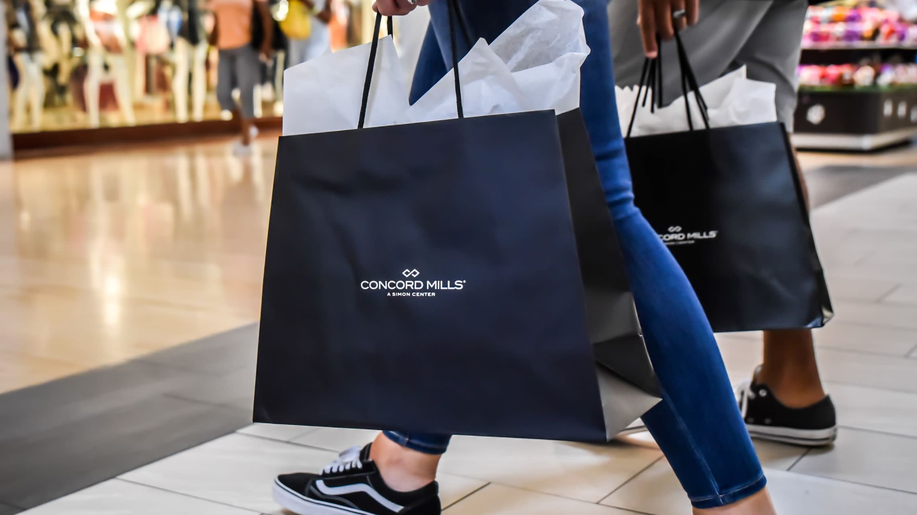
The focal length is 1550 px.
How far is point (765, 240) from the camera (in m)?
2.320
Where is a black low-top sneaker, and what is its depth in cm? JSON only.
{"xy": [786, 417], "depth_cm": 266.1}
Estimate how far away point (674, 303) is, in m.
1.997
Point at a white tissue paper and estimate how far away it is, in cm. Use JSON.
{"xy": [718, 99], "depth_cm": 242.5}
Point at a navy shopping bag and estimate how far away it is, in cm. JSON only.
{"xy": [732, 219], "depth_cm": 233.0}
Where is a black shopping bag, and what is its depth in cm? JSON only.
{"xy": [449, 284], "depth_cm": 185.3}
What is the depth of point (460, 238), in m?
1.849
